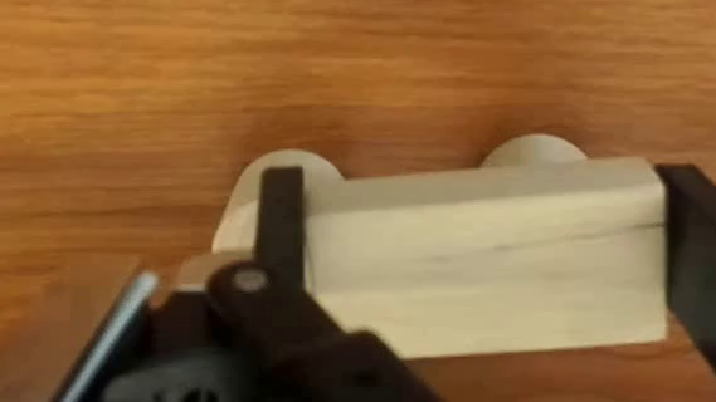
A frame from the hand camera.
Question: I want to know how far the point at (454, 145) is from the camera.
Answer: 21.9 cm

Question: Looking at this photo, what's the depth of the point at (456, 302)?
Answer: 16.2 cm

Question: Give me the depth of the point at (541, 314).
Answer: 16.3 cm

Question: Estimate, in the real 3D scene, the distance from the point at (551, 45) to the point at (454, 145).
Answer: 3.2 cm

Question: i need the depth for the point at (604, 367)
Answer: 23.9 cm

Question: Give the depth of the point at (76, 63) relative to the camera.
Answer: 21.4 cm

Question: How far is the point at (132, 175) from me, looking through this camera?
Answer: 22.4 cm

